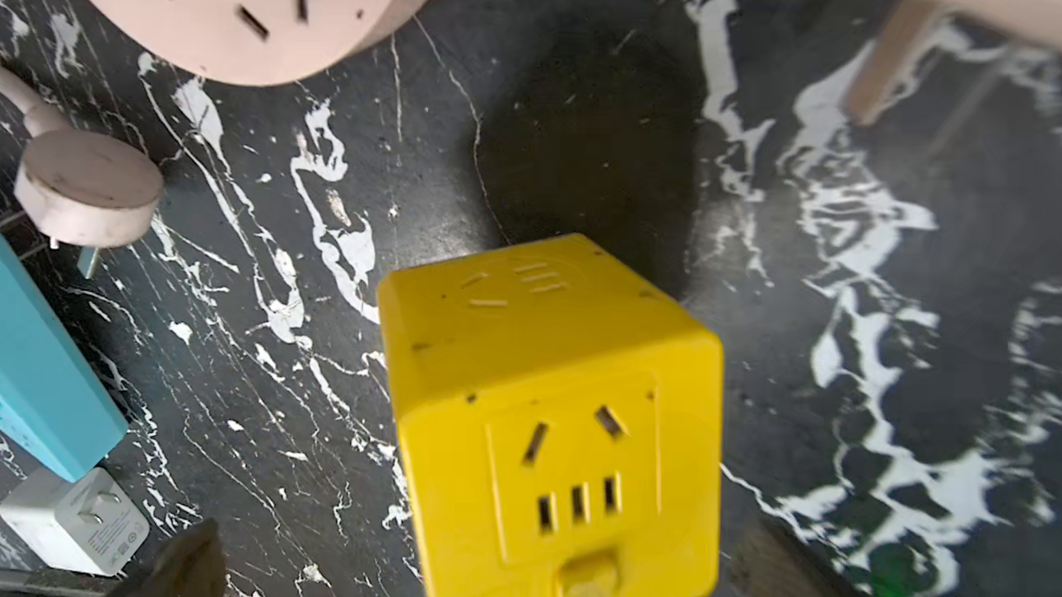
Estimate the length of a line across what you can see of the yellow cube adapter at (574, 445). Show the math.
Real size ≈ 5.7 cm
Edge pixels: (406, 476), (720, 420)
Size in pixels = √((720 − 406)² + (476 − 420)²) = 319 px
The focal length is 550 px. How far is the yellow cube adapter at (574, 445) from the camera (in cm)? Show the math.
Depth = focal length × real size / size in pixels = 550 × 5.7 / 319 = 9.8 cm
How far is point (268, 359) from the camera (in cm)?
22.2
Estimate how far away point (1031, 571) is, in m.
0.16
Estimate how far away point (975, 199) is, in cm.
11.9
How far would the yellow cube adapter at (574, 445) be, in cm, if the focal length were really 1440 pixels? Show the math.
Depth = focal length × real size / size in pixels = 1440 × 5.7 / 319 = 25.7 cm
